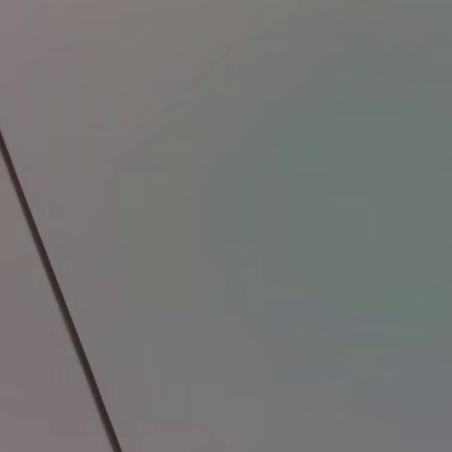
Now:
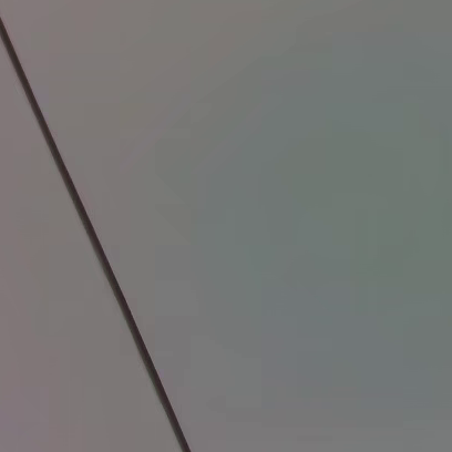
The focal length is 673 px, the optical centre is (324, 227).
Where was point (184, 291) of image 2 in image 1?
[148, 360]
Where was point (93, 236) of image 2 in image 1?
[63, 304]
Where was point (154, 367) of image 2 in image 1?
[115, 434]
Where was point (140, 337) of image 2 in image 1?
[102, 404]
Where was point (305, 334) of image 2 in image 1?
[264, 404]
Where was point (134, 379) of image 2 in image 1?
[94, 446]
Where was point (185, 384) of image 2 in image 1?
out of view
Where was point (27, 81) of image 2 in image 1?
[9, 155]
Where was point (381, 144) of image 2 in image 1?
[343, 224]
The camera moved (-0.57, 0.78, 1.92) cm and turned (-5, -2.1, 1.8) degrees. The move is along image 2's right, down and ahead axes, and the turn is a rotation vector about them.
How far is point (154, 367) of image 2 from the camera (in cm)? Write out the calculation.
In image 1: (115, 434)
Lens distortion: small
With the camera's turn undone = (115, 434) rotated by (5, 2.1, -1.8) degrees = (152, 375)
Shift in y = 375 - 367 = 8 px, too small to triangulate
Depth by eye ≈ 34.2 cm
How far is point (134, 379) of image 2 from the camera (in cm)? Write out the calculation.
In image 1: (94, 446)
Lens distortion: small
With the camera's turn undone = (94, 446) rotated by (5, 2.1, -1.8) degrees = (132, 387)
Shift in y = 387 - 379 = 8 px, too small to triangulate
Depth by eye ≈ 34.5 cm
